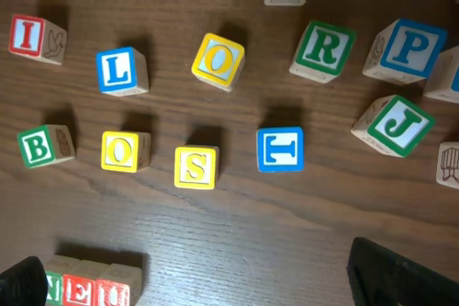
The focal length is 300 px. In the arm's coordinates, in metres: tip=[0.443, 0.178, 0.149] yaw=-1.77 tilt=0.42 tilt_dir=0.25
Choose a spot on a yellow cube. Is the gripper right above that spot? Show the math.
Yellow cube: at (196, 157)
Spot straight below the gripper: (224, 196)
Gap right in the picture ~ -0.018 m
Gap up in the picture ~ 0.033 m
Picture right, in the arm's axes = (cos(yaw), sin(yaw)) = (cos(-1.77), sin(-1.77)) = (-0.198, -0.980)
Picture up, in the arm's axes = (-sin(yaw), cos(yaw)) = (0.980, -0.198)
Move = gap right * picture right + gap up * picture up = -0.018 * (-0.198, -0.980) + 0.033 * (0.980, -0.198) = (0.036, 0.011) m
New position = tip + move = (0.443, 0.178) + (0.036, 0.011) = (0.479, 0.189) m
Length of the move = sqrt(0.036**2 + 0.011**2) = 0.038 m
Lined up (within 0.02 m)? 0.038 >= 0.02, so no
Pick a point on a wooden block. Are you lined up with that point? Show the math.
Wooden block: at (38, 37)
Spot straight below the gripper: (224, 196)
Gap right in the picture ~ -0.144 m
Gap up in the picture ~ 0.127 m
Picture right, in the arm's axes = (cos(yaw), sin(yaw)) = (cos(-1.77), sin(-1.77)) = (-0.198, -0.980)
Picture up, in the arm's axes = (-sin(yaw), cos(yaw)) = (0.980, -0.198)
Move = gap right * picture right + gap up * picture up = -0.144 * (-0.198, -0.980) + 0.127 * (0.980, -0.198) = (0.153, 0.116) m
New position = tip + move = (0.443, 0.178) + (0.153, 0.116) = (0.596, 0.294) m
Length of the move = sqrt(0.153**2 + 0.116**2) = 0.192 m
Lined up (within 0.02 m)? 0.192 >= 0.02, so no
